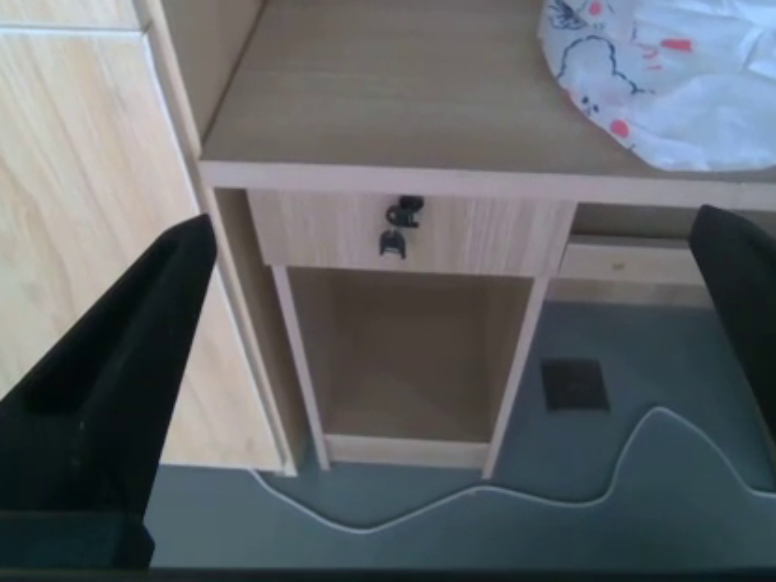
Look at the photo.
Query: How long is the locked drawer at pixel (396, 234) physically? Measure in centimeters. Just the number.
Result: 27.3
